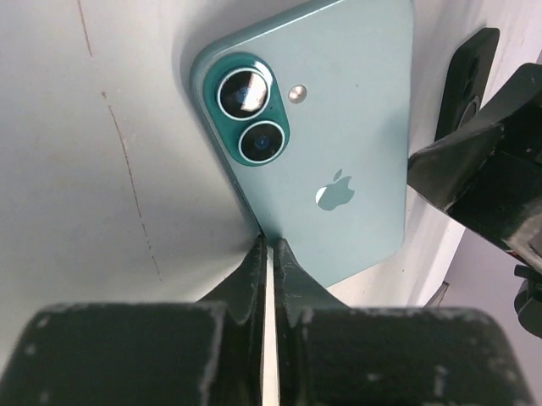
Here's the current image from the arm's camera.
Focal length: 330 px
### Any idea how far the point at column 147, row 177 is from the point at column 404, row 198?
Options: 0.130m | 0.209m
0.130m

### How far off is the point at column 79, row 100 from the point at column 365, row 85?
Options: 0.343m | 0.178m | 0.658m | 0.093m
0.093m

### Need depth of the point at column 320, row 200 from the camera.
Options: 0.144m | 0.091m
0.144m

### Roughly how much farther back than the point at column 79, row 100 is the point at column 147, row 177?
0.021m

